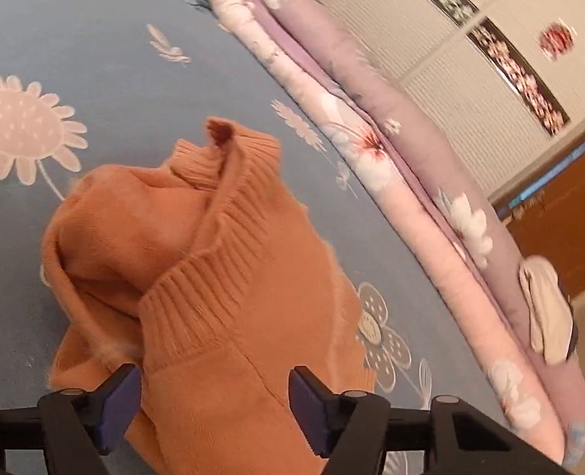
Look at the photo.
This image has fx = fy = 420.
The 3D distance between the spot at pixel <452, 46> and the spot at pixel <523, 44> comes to 39.2 cm.
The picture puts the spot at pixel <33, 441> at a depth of 7.1 cm.
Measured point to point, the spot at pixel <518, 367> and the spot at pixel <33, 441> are 91.1 cm apart.
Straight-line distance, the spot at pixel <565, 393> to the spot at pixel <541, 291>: 23.5 cm.
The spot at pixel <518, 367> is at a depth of 76.6 cm.
